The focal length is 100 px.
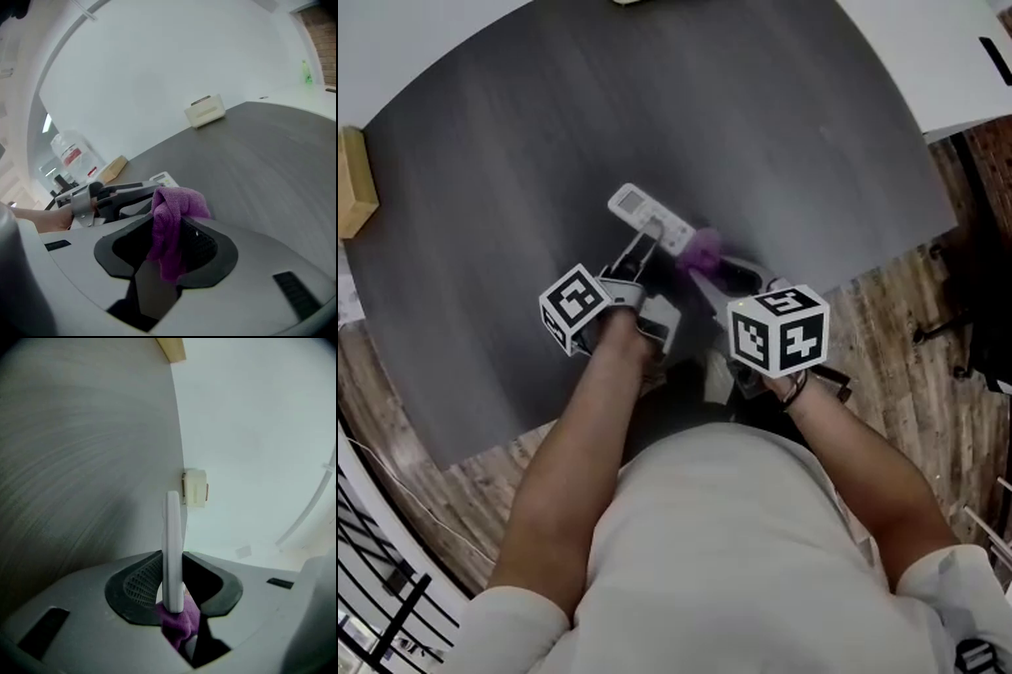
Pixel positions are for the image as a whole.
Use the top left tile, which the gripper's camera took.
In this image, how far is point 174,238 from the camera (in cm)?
9.2

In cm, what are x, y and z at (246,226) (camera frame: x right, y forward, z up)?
(11.3, 11.0, -8.5)

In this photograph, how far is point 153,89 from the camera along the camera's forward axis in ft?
1.681

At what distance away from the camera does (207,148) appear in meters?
0.325

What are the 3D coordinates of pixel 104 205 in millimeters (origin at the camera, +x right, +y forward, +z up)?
(-93, 124, -56)

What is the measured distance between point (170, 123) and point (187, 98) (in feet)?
0.642

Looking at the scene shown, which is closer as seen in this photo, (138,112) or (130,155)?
(138,112)

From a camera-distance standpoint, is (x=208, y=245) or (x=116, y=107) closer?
(x=208, y=245)

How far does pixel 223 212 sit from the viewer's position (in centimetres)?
14.9

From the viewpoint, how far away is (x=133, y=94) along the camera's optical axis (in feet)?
1.729

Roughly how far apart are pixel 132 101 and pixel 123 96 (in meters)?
0.071

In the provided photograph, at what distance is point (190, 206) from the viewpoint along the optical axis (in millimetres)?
108

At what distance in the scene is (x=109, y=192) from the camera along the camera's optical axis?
0.136 meters

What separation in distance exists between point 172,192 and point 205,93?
26.78 inches

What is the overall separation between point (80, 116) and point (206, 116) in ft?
3.025

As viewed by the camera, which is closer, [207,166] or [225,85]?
[207,166]

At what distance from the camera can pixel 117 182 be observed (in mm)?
542
